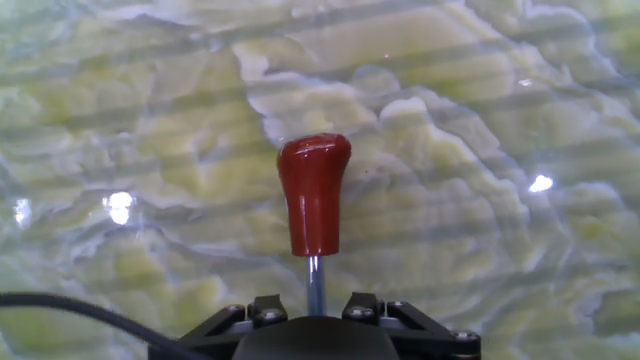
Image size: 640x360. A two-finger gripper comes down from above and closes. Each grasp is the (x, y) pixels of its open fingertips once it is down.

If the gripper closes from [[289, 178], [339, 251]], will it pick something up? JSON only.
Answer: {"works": false, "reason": "finger_hits_object"}

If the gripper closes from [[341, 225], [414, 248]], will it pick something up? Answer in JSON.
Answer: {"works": false, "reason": "finger_hits_object"}

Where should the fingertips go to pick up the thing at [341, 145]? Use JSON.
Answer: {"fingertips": [[270, 209], [358, 220]]}

